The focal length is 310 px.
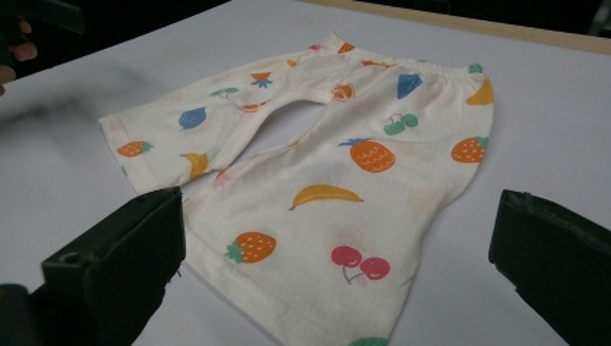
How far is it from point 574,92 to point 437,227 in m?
0.193

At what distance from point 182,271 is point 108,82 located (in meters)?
0.331

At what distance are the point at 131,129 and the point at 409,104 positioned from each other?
26.3cm

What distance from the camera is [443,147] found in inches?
8.94

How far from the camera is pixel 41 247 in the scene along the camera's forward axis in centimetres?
21.6

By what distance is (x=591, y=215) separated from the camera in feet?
0.574

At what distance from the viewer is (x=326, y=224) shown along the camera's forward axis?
0.637 feet

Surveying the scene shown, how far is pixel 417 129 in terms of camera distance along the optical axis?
0.250 meters

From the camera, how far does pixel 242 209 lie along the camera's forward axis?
0.688 ft

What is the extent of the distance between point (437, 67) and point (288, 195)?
199 mm

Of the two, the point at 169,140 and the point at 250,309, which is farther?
the point at 169,140

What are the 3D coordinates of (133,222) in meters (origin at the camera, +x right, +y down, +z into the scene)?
(-0.037, 0.011, 0.066)

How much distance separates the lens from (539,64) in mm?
297

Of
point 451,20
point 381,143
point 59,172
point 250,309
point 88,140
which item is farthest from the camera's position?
point 451,20

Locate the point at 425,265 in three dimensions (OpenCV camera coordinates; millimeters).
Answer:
(64, 50, 166)

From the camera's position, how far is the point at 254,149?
0.259m

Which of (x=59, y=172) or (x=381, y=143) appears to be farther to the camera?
(x=59, y=172)

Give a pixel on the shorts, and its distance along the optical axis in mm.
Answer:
(324,179), 219 mm
